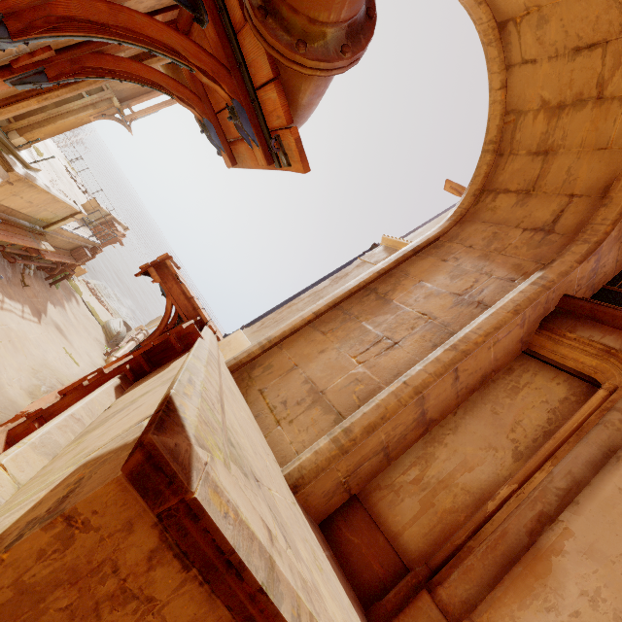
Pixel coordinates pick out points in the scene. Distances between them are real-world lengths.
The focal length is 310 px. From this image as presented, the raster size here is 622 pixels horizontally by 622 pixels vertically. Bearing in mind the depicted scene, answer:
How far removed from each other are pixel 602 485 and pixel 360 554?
242cm

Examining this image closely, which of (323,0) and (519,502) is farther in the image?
(519,502)

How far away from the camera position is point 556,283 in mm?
4316

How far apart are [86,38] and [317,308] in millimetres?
4452

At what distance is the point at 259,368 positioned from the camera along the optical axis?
5148mm

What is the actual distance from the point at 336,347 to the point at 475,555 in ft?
9.46

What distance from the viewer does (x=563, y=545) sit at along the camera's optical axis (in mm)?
2598

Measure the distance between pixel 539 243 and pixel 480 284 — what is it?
1313mm

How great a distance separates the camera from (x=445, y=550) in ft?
9.93

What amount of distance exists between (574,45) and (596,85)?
683mm

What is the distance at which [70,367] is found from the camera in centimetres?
1291

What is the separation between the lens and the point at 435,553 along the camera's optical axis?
307 cm

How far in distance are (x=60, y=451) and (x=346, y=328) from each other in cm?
401

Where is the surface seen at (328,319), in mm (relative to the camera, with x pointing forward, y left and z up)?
(5594, -306, -149)

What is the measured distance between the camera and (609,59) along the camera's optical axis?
453 centimetres

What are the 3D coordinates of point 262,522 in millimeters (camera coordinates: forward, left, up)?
(1232, 191, -838)

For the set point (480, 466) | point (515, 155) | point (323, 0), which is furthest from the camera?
point (515, 155)

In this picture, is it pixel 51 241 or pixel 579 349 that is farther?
pixel 51 241

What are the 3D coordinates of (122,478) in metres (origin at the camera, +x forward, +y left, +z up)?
(0.89, 0.54, -0.48)

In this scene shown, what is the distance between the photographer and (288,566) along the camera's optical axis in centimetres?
120

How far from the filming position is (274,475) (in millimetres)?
2785

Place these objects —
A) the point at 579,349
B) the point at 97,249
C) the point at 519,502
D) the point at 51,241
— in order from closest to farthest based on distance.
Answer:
the point at 519,502 < the point at 579,349 < the point at 51,241 < the point at 97,249

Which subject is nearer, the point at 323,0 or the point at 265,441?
the point at 323,0
